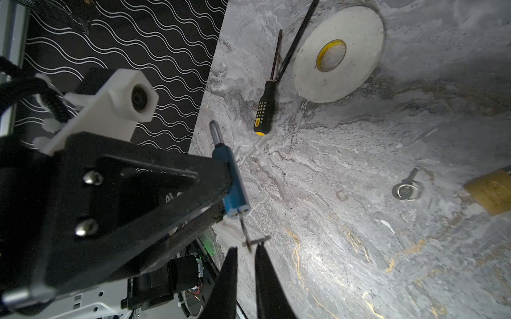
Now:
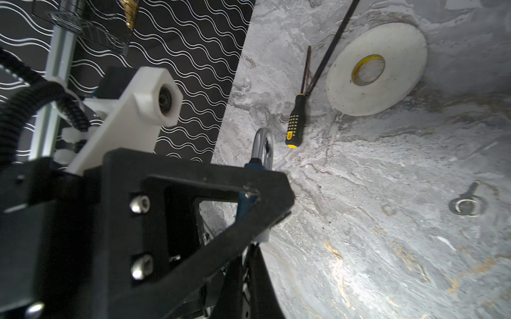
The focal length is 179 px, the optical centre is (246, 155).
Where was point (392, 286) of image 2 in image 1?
[340, 267]
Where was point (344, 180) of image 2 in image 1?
[305, 167]
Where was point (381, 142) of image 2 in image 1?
[339, 129]
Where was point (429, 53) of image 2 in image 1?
[386, 39]
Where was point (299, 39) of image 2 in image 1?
[272, 22]
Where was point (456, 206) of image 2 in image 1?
[398, 191]
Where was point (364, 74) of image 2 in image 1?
[328, 59]
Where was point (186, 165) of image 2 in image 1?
moved
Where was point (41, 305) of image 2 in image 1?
moved
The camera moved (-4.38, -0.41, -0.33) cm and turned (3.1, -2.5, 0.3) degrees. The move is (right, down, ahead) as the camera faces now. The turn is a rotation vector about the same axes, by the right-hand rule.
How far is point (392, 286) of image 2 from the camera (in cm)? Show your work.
In image 1: (340, 267)
Lens distortion: small, but non-square pixels can throw off triangulation
Estimated depth ≈ 20.1 cm
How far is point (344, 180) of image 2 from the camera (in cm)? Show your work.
In image 1: (305, 167)
Lens distortion: small
Corrected for the turn = (305, 167) rotated by (-3.1, 2.5, -0.3) degrees = (314, 177)
Disparity in x = 314 − 344 = -30 px
Pixels from centre = 314 − 246 = 68 px
Depth = (focal length × move right − pixels from centre × move ahead) ÷ disparity = (179 × (-4.38) − 68 × (-0.33)) ÷ (-30) = (-784.02 − (-22.44)) ÷ (-30) = -761.58 ÷ (-30) = 25.4 cm
